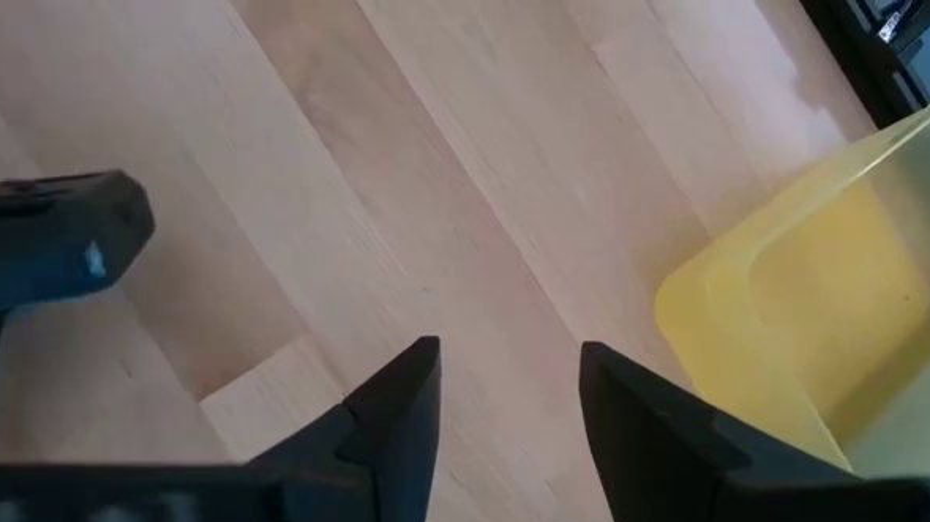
gripper advance to level with the yellow bin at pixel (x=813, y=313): 147 millimeters.
fingertip-to-yellow bin lateral offset: Right: 173 millimeters.
